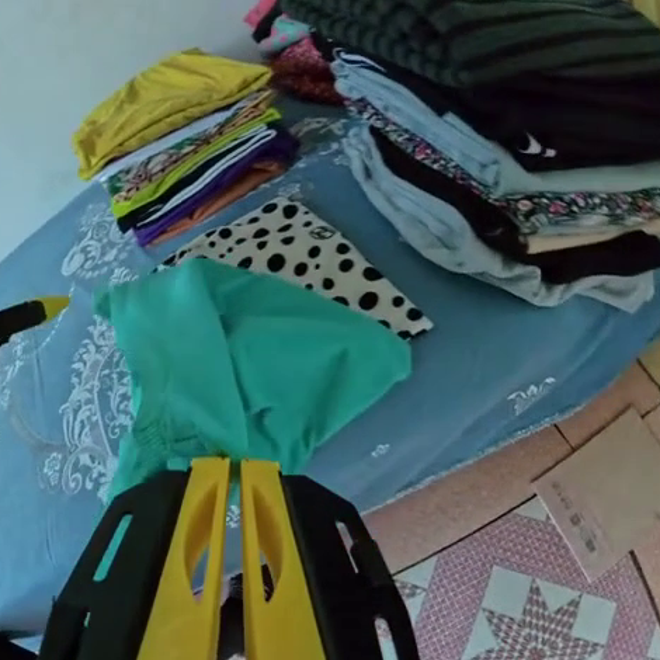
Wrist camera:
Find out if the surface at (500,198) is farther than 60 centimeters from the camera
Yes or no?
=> No
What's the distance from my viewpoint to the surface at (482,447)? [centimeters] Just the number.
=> 74.6
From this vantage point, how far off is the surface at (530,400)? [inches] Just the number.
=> 27.2
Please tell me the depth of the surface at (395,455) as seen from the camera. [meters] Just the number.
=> 0.597
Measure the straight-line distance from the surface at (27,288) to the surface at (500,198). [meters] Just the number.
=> 1.164
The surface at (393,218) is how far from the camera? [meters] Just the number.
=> 0.652
